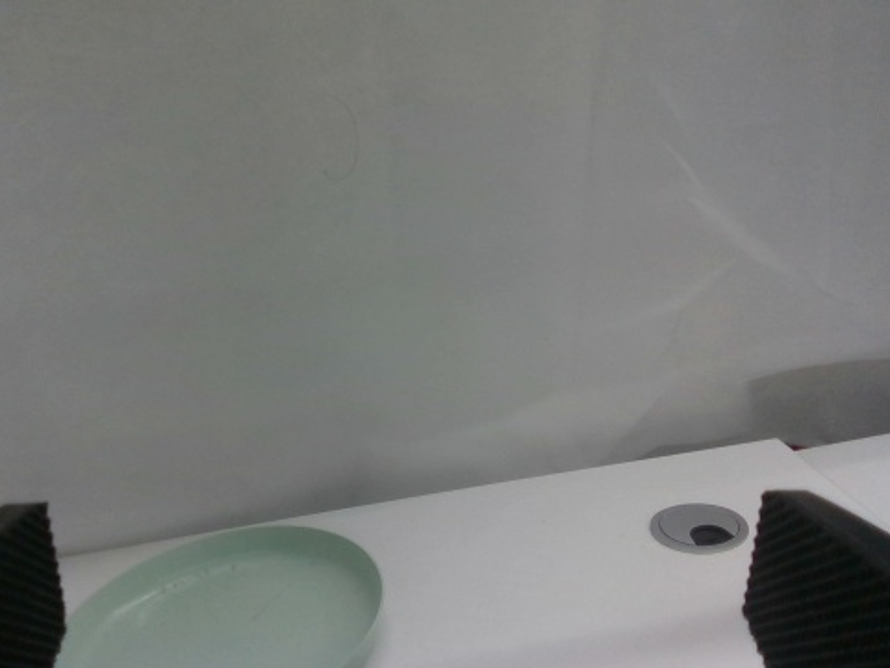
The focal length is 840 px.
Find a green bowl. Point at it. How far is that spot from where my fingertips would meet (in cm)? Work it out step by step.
Where the fingertips would meet: at (415, 564), depth: about 11.9 cm
Green bowl: at (258, 596), depth: about 50.6 cm
Forward = object depth - fingertip depth = 50.6 - 11.9 = 38.7 cm
Right of the fingertips: about -7.1 cm
Down from the fingertips: about 12.4 cm
Straight-line distance = sqrt(forward^2 + right^2 + down^2) = sqrt(38.7^2 + (-7.1)^2 + 12.4^2) = 41.3 cm
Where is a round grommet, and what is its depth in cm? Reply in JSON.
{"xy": [696, 527], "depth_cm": 51.0}
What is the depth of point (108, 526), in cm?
61.7
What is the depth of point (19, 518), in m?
0.110
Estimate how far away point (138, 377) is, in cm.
59.1
